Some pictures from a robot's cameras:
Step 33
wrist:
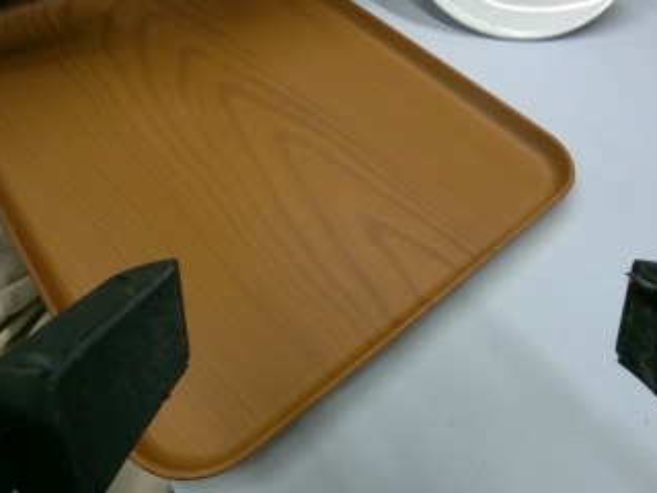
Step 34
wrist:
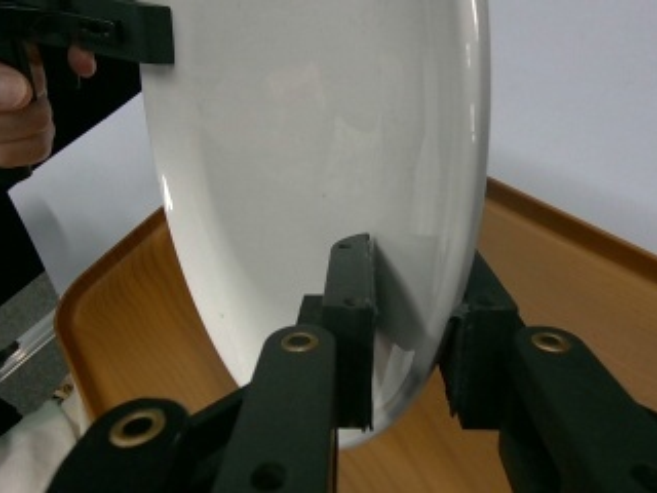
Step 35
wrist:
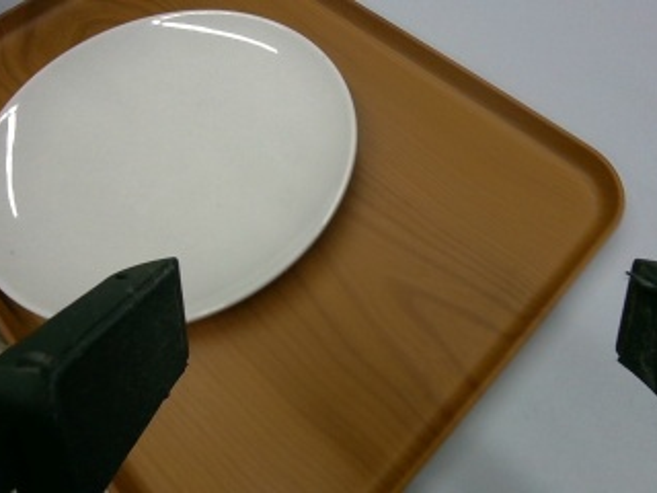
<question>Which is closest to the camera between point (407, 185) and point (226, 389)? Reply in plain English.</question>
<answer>Point (226, 389) is closer to the camera.</answer>
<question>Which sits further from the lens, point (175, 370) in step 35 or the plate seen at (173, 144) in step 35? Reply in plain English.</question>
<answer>The plate seen at (173, 144) in step 35 sits farther back.</answer>
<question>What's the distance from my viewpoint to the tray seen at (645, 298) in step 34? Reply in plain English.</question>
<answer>It's about 203 mm away.</answer>
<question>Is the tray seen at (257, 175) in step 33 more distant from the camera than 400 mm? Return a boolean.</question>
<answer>false</answer>
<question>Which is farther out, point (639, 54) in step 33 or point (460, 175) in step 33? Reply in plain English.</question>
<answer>Point (639, 54) in step 33 is further away.</answer>
